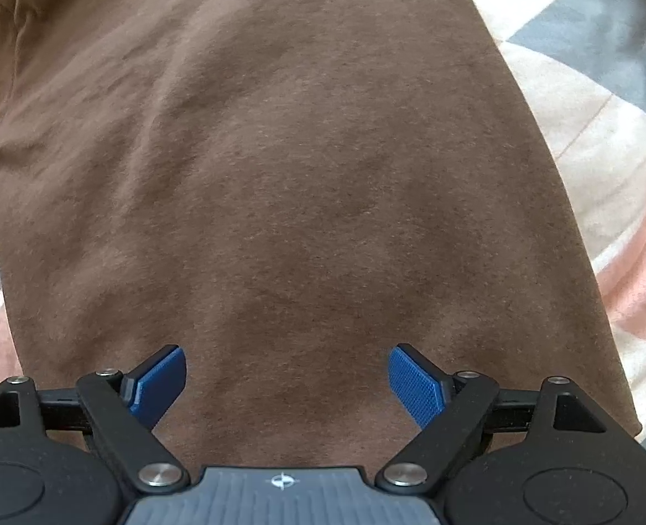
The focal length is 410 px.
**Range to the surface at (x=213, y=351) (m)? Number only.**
0.222

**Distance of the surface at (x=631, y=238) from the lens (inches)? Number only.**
7.0

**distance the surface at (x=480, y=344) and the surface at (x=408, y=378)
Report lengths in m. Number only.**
0.091

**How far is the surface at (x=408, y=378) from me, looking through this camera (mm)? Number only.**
117

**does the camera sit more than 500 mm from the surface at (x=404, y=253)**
No.

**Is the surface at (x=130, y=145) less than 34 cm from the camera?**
Yes.

